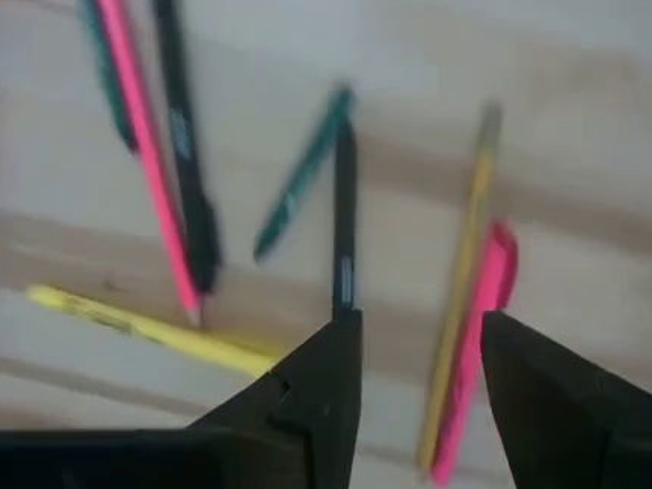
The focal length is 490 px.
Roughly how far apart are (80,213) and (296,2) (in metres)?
0.139

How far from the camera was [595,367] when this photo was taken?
0.072 metres

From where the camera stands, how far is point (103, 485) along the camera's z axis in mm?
38

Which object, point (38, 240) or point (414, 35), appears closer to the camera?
point (414, 35)

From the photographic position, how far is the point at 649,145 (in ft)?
0.711

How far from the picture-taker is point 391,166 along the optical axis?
0.747ft

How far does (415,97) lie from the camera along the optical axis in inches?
8.72

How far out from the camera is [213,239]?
0.779ft

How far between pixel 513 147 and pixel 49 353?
24.8cm

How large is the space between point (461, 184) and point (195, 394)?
0.168 meters

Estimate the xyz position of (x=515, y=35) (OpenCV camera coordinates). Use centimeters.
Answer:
(8.6, -9.5, 21.3)

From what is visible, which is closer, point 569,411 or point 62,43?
point 569,411

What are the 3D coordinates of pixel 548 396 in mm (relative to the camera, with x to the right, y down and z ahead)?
(33, 23, 70)

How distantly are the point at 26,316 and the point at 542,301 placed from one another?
253 mm

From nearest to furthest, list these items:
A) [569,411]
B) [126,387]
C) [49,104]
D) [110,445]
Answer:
[110,445] → [569,411] → [49,104] → [126,387]

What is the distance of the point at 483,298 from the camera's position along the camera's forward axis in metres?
0.233

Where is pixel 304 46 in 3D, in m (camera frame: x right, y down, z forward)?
(-0.009, -0.089, 0.221)

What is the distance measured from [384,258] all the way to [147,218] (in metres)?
0.113

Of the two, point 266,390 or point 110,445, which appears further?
point 266,390

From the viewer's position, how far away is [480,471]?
251 mm

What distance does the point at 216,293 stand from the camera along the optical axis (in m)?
0.244

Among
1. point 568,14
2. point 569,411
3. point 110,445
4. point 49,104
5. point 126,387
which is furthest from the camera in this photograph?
point 126,387

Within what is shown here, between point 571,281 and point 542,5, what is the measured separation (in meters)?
0.130
